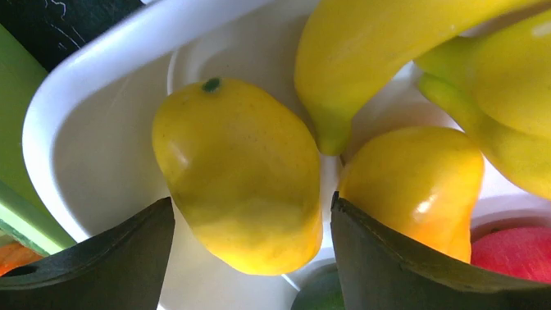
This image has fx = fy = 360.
If you convert top-origin pixel y to y-up coordinates using y' = height - y, which has the larger y', the red apple at (531,255) or the yellow fruit at (239,172)?
the yellow fruit
Scanning the image column by column from left to right, which do you reach first, the red apple at (531,255) or the yellow fruit at (239,172)?
the yellow fruit
If you stood behind the lens, would the red apple at (531,255) be on your right compared to the yellow fruit at (239,172)?
yes
